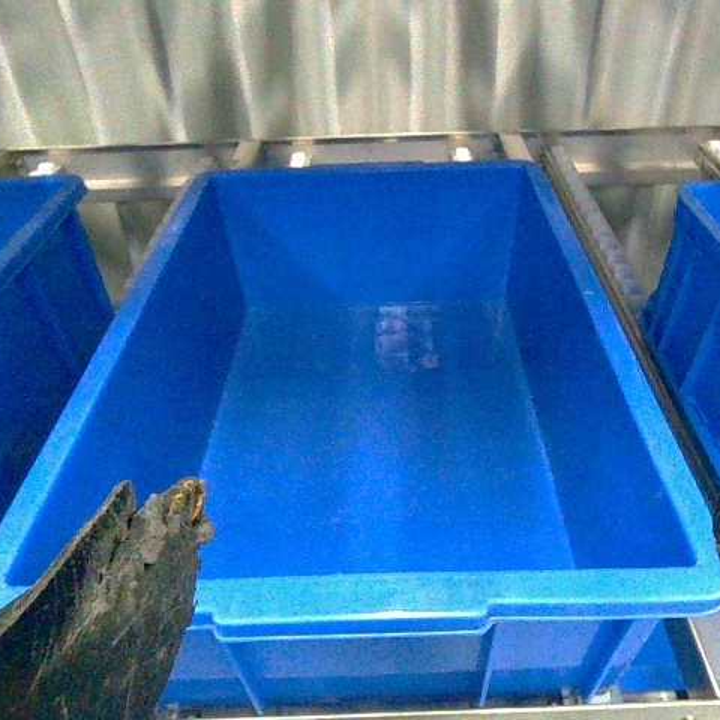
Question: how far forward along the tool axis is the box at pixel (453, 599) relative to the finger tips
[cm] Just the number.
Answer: 9.9

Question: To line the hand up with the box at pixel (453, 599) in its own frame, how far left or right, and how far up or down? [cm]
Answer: right 1.1, down 14.9

